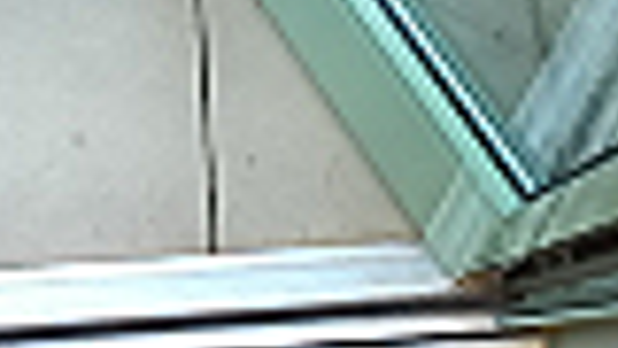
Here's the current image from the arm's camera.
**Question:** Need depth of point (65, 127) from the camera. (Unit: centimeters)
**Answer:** 110.7 cm

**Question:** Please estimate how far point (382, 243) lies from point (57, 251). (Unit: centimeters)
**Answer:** 51.5 cm

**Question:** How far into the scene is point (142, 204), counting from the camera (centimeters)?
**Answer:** 110.2 cm

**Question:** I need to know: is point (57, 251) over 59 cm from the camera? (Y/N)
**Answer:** Y

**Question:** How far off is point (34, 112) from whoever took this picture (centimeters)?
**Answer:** 107.5 cm

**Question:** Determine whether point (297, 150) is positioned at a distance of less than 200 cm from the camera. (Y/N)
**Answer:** Y

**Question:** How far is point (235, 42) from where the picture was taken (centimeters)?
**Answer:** 116.2 cm

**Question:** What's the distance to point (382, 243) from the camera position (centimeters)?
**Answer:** 113.4 cm

